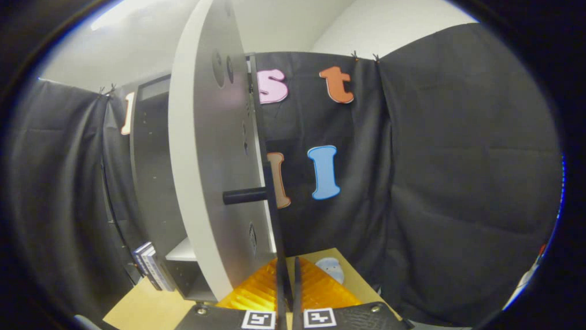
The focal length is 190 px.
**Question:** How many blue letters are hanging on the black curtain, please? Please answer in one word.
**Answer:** One

**Question:** If you measured straight from the point at [355, 156] to the cabinet @ [153, 167] with a ruler, what would you get in inches? Leave out the unit.
**Answer:** 38.1

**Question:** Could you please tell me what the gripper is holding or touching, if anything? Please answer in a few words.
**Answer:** The cabinet door's black handle

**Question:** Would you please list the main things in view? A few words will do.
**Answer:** Cabinet, black curtains, decorative letters, gripper, books or cases

**Question:** How far is the cabinet @ [153, 167] from where the picture was taken in inches? Leave out the unit.
**Answer:** 19.7

